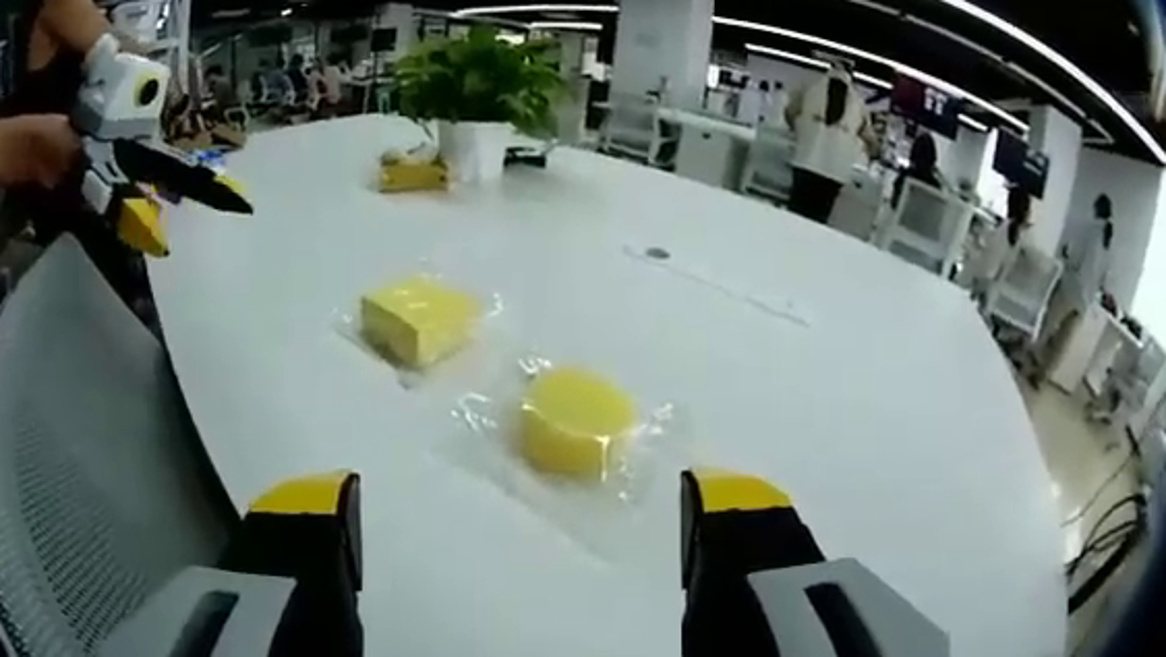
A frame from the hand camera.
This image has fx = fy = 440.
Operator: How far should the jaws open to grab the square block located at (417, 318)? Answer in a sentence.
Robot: I'd estimate 9.6cm.
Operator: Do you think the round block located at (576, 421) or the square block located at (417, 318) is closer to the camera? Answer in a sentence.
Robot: The round block is the nearer one.
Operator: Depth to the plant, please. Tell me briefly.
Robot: Looks like 73.4cm.
